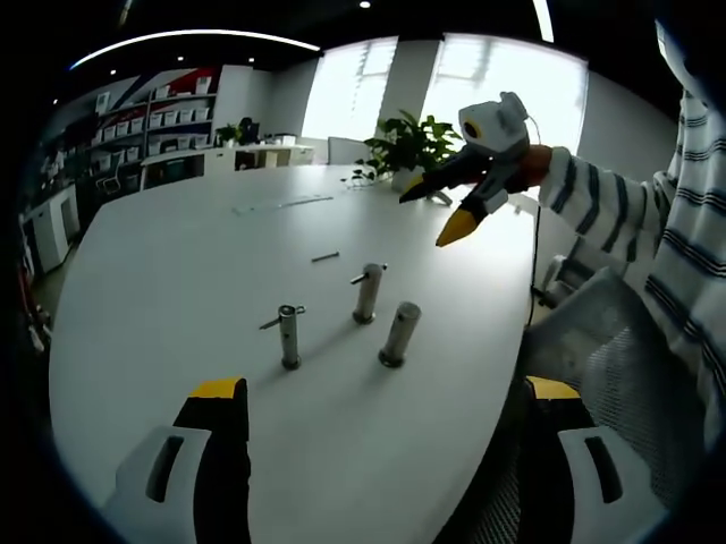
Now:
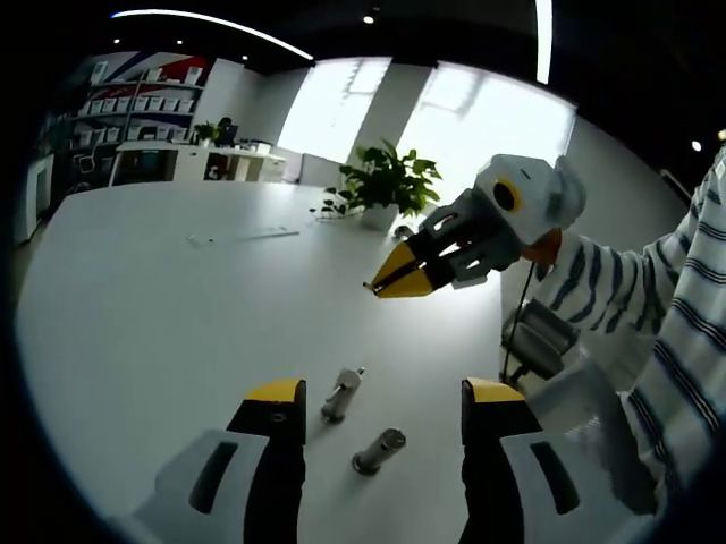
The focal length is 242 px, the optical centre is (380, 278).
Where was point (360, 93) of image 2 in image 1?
[374, 74]
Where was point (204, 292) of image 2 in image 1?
[249, 242]
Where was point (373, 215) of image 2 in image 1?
[402, 180]
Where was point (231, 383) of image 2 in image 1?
[273, 298]
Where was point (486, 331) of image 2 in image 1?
[515, 269]
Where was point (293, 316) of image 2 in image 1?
[329, 252]
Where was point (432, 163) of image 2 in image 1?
[449, 125]
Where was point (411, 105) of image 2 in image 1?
[426, 79]
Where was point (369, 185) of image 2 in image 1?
[393, 151]
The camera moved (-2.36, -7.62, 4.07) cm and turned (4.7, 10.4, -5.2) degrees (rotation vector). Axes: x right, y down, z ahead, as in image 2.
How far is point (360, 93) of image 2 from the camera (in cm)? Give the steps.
Match in image 1: (374, 74)
Lens distortion: too large to triangulate
Depth by eye ≈ 264.2 cm
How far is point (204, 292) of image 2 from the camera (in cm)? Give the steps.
Match in image 1: (249, 242)
Lens distortion: too large to triangulate
Depth by eye ≈ 28.1 cm
